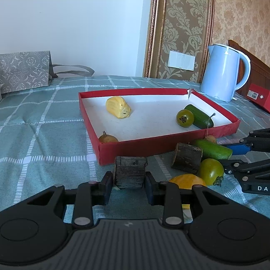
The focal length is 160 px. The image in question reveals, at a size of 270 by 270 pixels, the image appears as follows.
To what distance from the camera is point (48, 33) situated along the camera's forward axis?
1.778ft

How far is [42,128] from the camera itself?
0.234 metres

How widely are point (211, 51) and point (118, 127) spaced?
558 millimetres

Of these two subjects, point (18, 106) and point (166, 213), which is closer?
point (166, 213)

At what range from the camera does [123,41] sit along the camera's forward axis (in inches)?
27.25

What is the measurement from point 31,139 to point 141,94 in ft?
0.866

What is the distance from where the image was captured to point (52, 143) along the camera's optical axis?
0.206 meters

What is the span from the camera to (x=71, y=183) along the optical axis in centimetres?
15.6

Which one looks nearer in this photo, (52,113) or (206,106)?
(52,113)

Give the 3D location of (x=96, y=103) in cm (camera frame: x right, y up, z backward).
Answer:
(-8.2, 6.9, -32.3)

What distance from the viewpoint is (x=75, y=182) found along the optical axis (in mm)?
158

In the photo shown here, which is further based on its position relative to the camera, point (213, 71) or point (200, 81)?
point (200, 81)

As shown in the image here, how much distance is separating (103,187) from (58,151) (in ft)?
0.406

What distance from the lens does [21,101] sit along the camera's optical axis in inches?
12.84

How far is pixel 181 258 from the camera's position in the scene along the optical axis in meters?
0.038

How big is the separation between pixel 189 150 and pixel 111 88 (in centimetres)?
34.4

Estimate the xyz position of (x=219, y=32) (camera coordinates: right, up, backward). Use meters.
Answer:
(0.571, 0.689, -0.760)
